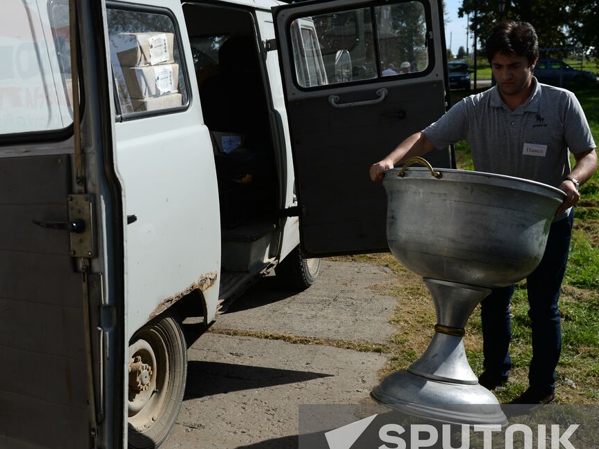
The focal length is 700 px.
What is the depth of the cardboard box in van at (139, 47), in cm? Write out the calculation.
Edges: (112, 49), (173, 47)
Physical size ≈ 30.3 cm
Size in the image = √((173 − 112)² + (49 − 47)²) = 61 px
Distance = focal length × physical size / size in the image = 700 × 30.3 / 61 = 347.7 cm
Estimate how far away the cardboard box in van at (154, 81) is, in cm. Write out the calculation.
Edges: (125, 79), (179, 74)
Physical size ≈ 27.0 cm
Size in the image = √((179 − 125)² + (79 − 74)²) = 54 px
Distance = focal length × physical size / size in the image = 700 × 27.0 / 54 = 350.0 cm
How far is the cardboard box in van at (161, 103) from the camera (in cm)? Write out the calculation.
Edges: (133, 107), (182, 99)
Physical size ≈ 24.9 cm
Size in the image = √((182 − 133)² + (107 − 99)²) = 50 px
Distance = focal length × physical size / size in the image = 700 × 24.9 / 50 = 348.6 cm
